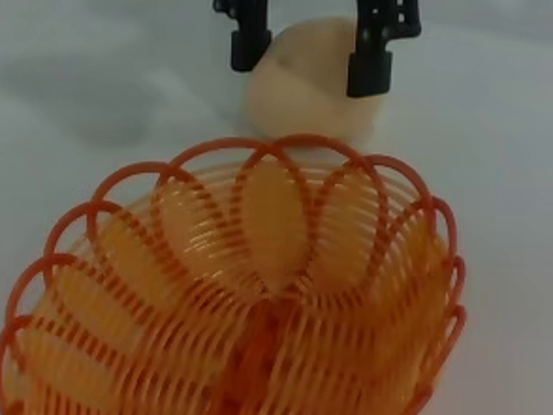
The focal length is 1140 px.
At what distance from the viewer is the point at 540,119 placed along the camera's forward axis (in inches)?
20.49

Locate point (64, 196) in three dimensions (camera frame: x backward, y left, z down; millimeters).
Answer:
(-468, 87, -5)

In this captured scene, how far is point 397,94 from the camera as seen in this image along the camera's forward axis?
0.537 metres

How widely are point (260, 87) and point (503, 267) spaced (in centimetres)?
12.4

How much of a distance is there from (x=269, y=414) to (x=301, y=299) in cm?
5.1

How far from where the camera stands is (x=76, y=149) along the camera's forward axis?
0.497 metres

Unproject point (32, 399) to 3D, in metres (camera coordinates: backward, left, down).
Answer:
(-0.323, 0.069, 0.054)

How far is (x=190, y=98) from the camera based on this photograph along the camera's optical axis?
1.753 feet

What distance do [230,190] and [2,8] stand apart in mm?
263

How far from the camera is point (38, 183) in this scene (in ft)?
1.559

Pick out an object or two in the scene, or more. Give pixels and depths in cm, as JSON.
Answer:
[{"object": "pastry", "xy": [309, 92], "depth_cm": 47.2}]

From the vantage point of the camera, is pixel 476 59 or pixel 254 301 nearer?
pixel 254 301

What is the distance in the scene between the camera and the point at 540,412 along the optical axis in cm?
37.5

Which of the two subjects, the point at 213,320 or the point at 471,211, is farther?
the point at 471,211

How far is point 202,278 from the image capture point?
1.298 feet

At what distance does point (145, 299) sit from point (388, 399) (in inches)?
3.52

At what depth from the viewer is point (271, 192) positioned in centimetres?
41.1

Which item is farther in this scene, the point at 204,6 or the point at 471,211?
the point at 204,6
